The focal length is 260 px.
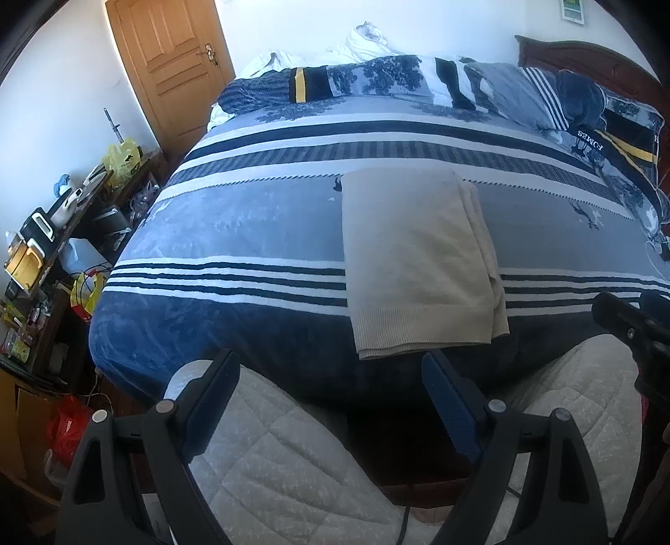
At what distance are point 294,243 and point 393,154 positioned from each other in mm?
347

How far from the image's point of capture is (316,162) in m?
0.58

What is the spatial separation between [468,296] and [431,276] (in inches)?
2.25

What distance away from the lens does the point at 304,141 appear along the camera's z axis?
660 millimetres

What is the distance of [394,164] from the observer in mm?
536

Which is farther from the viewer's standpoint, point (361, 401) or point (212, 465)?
point (361, 401)

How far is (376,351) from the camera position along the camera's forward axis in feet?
0.96

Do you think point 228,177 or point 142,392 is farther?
point 228,177

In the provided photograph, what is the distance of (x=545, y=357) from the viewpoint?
0.980ft

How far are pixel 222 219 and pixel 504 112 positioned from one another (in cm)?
106.4

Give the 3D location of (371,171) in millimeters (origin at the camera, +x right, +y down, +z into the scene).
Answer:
(64, -197, 434)

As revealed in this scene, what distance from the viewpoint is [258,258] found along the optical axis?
417 mm

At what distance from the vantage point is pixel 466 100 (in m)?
0.75

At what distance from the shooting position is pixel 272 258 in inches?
16.29

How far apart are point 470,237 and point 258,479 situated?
40.0 cm

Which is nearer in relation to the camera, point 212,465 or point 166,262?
point 212,465

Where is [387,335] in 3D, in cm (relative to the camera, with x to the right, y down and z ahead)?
(6.2, 6.6, 30.0)
